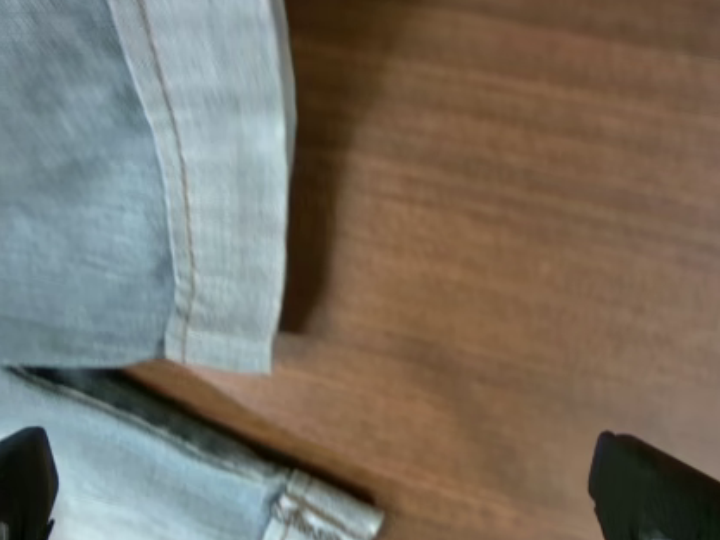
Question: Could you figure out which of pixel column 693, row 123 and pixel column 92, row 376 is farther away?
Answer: pixel column 92, row 376

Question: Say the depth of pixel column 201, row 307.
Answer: about 16.4 centimetres

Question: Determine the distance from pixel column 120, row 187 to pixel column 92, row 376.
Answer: about 7.3 centimetres

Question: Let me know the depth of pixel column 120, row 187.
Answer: about 15.4 centimetres

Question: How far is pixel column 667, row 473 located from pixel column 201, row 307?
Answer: about 12.4 centimetres

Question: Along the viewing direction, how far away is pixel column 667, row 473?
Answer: about 7.9 centimetres

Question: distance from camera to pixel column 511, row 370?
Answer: about 17.1 centimetres

